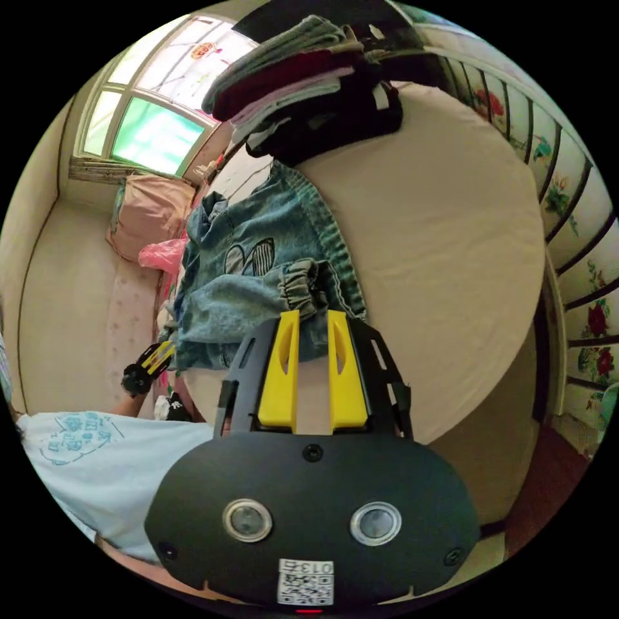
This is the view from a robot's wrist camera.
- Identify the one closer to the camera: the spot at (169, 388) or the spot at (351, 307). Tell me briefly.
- Should be the spot at (351, 307).
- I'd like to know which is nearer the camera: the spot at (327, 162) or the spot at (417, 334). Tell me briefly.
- The spot at (417, 334), by the look of it.
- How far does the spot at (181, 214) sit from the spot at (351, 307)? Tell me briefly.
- Around 88.0 inches, point to point.
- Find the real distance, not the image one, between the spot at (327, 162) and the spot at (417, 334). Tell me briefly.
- roughly 16.2 inches
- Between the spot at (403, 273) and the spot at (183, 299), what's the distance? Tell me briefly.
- It's about 30.9 inches.
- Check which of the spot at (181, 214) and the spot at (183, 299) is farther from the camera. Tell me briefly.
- The spot at (181, 214) is further away.
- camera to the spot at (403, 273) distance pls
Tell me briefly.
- I'd estimate 8.8 inches.
